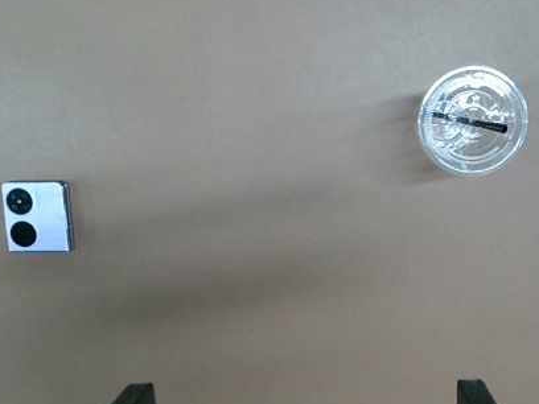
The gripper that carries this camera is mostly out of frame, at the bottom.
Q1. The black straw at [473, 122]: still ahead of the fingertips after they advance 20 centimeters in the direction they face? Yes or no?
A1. Yes

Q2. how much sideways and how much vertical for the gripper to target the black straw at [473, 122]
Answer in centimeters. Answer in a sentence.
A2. Relative to where the gripper currently aims, the black straw at [473, 122] lies 13.2 centimeters right and 9.8 centimeters up.

